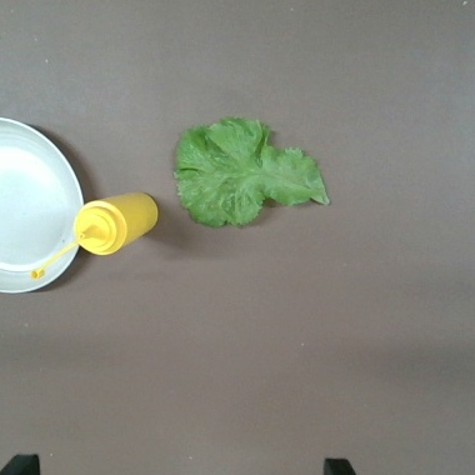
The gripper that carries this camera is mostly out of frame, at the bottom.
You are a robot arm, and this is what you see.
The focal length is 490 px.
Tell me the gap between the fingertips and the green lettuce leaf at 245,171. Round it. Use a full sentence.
The green lettuce leaf at 245,171 sits 0.40 m from the gripper's fingertips.
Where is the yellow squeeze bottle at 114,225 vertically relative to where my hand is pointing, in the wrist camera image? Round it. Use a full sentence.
The up/down offset of the yellow squeeze bottle at 114,225 from the tool axis, in the gripper's own frame, is 0.09 m up.
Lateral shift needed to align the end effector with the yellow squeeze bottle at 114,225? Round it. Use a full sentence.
The lateral offset of the yellow squeeze bottle at 114,225 from the gripper fingertips is 0.08 m to the left.
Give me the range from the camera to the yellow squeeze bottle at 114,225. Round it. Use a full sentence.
The yellow squeeze bottle at 114,225 lies at roughly 0.41 m from the camera.
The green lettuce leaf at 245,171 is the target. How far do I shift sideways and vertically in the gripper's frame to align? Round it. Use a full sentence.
The sideways and vertical offset from the gripper's axis to the green lettuce leaf at 245,171 is 0.04 m to the right and 0.15 m up.
